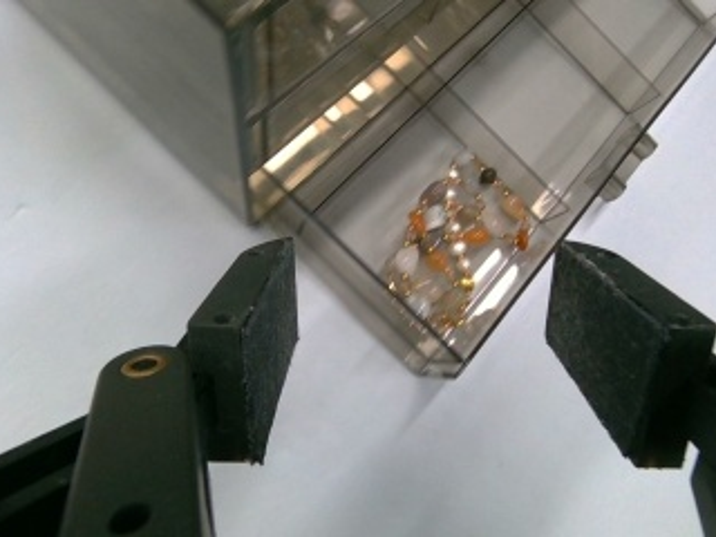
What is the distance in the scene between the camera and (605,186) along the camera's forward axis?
0.181m

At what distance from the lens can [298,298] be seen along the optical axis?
0.546 feet

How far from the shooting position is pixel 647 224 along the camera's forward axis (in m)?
0.199

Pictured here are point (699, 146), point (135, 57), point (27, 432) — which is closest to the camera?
point (135, 57)

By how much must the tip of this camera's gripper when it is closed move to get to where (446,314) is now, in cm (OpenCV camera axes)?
(1.7, 1.0, 5.6)

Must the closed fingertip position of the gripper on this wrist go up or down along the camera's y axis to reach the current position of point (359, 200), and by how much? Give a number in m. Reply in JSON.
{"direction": "up", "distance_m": 0.031}

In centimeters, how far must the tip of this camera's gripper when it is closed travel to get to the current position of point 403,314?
4.2

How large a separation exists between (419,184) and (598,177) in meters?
0.065

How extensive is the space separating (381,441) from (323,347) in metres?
0.037

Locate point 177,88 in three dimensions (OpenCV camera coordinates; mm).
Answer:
(-39, -40, 107)

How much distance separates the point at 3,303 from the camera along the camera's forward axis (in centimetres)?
15.0

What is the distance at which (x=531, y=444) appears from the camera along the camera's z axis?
17.0 cm

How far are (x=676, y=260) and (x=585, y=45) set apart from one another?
0.333 ft

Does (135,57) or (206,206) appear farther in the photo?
(206,206)

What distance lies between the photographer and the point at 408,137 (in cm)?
18.5

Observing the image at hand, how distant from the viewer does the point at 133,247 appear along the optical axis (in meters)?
0.160

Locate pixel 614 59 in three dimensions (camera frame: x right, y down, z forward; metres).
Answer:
(0.114, -0.093, 0.211)

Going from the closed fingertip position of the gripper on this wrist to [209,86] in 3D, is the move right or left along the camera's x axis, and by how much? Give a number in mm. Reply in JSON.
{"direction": "left", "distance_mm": 42}

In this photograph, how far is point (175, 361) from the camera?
0.069 m

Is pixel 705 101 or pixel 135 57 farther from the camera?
pixel 705 101

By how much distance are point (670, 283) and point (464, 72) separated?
121mm

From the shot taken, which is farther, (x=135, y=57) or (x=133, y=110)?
(x=133, y=110)

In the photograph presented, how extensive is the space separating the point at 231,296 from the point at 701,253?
208 millimetres

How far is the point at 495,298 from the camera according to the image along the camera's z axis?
0.567ft

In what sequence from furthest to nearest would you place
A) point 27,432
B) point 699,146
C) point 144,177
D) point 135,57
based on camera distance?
1. point 699,146
2. point 144,177
3. point 27,432
4. point 135,57

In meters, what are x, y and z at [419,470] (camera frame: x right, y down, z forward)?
(0.021, 0.068, 0.161)

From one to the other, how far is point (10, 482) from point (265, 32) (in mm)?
72
